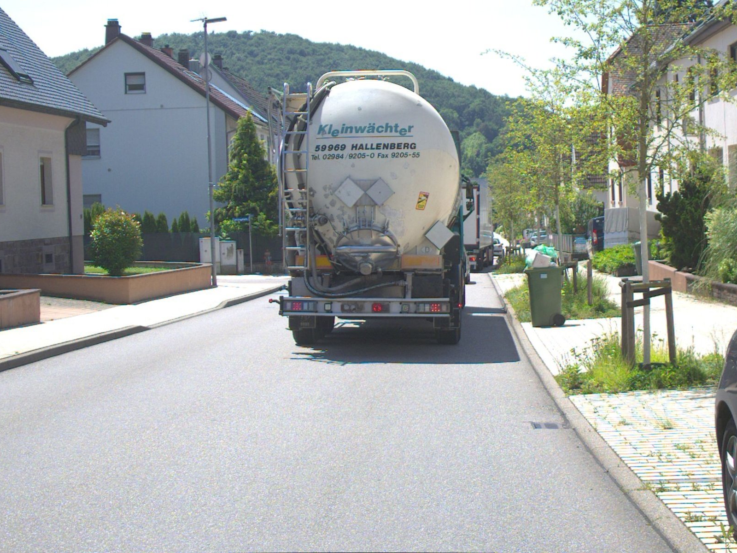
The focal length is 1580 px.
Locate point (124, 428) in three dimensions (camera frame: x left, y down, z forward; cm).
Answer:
(208, 128, 1340)

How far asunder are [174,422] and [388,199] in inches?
301

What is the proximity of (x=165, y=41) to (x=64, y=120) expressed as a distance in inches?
1421

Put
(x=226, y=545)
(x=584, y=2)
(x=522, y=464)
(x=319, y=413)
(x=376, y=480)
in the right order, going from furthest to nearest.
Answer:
(x=584, y=2)
(x=319, y=413)
(x=522, y=464)
(x=376, y=480)
(x=226, y=545)

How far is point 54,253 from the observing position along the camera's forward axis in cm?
4230

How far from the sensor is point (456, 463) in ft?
36.6

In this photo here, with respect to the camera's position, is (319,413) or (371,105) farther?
(371,105)

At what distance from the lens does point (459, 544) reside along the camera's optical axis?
8.18 m

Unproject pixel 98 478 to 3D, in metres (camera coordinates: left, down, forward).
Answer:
(1.79, 1.33, 10.46)

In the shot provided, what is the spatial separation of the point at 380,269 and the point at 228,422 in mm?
7393

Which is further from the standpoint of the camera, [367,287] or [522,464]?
[367,287]

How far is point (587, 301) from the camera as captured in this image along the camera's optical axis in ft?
97.1

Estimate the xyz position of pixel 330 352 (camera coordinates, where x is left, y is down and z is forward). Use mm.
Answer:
(537, 1073, 22354)

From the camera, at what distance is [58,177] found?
43.7m

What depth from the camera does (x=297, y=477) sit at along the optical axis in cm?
1053

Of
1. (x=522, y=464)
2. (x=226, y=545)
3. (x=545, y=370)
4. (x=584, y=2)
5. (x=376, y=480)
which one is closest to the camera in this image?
(x=226, y=545)

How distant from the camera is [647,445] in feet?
38.3

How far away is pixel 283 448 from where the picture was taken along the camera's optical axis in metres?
12.0

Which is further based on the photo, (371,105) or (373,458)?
(371,105)

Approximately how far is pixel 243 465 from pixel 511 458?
6.38ft

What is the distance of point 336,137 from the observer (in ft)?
68.9

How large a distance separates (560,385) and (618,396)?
1.60 metres

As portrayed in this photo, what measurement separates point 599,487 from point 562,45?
7.05m
